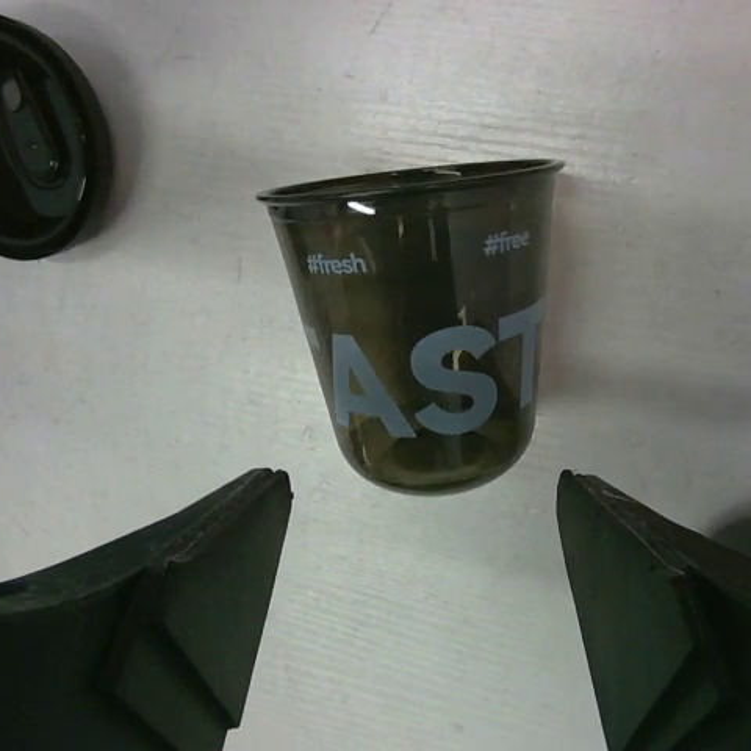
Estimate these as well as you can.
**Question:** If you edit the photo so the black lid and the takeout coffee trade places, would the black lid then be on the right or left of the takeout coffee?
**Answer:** right

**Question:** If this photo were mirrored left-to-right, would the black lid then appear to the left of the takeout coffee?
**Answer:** no

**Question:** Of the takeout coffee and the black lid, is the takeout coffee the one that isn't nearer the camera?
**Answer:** no

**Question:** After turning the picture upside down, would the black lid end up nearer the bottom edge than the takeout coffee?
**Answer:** yes

